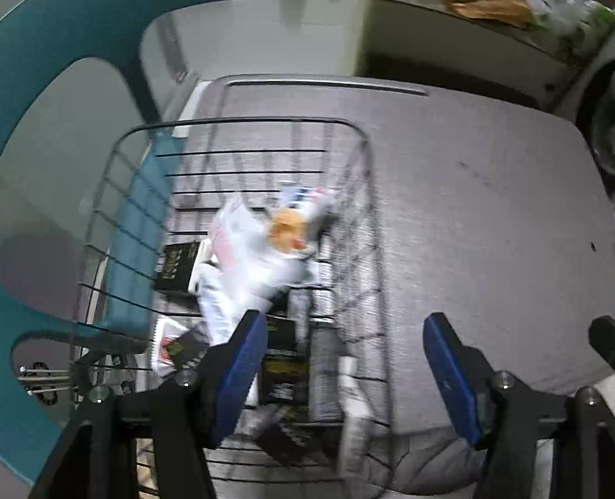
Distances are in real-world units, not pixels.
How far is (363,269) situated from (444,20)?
0.870 metres

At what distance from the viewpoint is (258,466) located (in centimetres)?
24.5

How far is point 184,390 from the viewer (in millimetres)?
74

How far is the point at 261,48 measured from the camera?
849 mm

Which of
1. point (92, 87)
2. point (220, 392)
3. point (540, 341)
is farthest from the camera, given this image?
point (92, 87)

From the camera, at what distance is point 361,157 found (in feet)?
1.147

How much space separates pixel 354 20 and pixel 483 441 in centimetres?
99.3

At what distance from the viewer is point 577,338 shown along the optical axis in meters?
0.251

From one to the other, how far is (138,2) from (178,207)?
0.866ft

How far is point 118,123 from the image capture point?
2.225ft

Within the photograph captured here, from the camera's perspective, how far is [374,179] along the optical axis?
0.335 meters

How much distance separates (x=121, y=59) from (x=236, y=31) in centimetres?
66.0

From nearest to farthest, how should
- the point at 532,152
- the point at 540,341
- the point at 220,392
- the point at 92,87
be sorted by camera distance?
the point at 220,392, the point at 540,341, the point at 532,152, the point at 92,87

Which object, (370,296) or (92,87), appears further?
(92,87)

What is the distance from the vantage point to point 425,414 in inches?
9.68

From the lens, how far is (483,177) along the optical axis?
0.332 metres

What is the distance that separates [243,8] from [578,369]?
1.102 meters

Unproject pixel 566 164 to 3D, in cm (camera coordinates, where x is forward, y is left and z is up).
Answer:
(33.8, -38.5, 12.4)

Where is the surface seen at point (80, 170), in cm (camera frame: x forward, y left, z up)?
(59.0, 55.1, 17.8)

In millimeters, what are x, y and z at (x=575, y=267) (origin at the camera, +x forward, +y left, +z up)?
(282, -329, -27)

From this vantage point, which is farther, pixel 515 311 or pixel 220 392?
pixel 515 311

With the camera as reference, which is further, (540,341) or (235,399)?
(540,341)

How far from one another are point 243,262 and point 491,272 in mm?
248
